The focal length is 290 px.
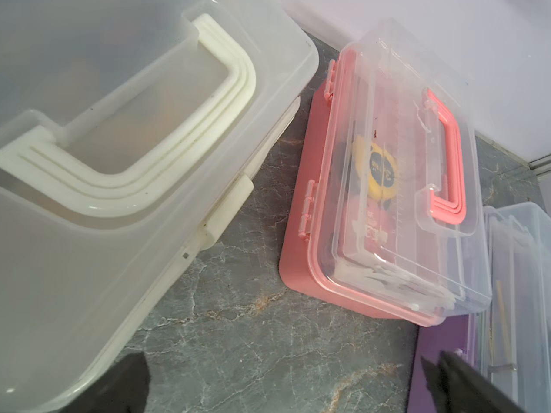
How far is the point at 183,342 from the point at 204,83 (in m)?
0.183

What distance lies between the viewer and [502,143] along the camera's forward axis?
654 millimetres

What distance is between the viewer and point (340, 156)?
24.8cm

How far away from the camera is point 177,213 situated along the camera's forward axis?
0.137 meters

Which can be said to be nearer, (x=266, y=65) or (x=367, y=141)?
(x=266, y=65)

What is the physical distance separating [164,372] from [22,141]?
17.6cm

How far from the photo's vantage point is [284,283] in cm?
29.1

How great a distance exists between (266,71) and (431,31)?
0.402 metres

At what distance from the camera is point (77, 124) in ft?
0.418

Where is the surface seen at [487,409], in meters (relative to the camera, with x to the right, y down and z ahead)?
(0.051, 0.046, 0.069)

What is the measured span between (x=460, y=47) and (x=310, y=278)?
0.467 m

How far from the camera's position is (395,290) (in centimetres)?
23.5

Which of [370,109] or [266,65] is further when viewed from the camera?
[370,109]

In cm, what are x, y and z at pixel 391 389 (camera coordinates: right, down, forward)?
(12.5, 18.5, 31.4)

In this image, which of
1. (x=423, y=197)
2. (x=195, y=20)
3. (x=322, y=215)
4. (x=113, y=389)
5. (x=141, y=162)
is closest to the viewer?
(x=113, y=389)

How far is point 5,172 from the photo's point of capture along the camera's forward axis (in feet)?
0.383

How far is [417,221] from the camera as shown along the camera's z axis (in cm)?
25.0
